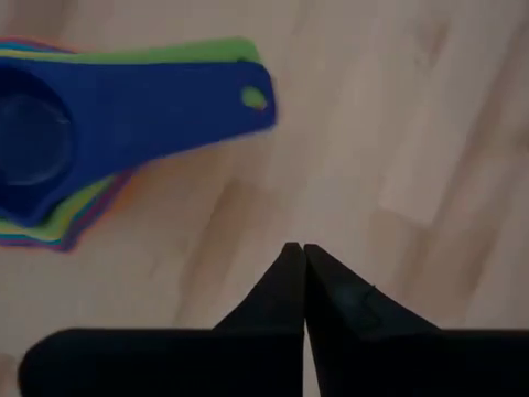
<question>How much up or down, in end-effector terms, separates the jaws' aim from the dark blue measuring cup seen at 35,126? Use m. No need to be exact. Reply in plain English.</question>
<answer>Just 0.04m up.</answer>
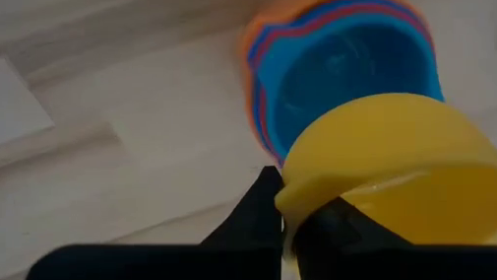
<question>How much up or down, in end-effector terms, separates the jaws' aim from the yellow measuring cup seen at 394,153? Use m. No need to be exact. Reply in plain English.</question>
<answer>Just 0.02m up.</answer>
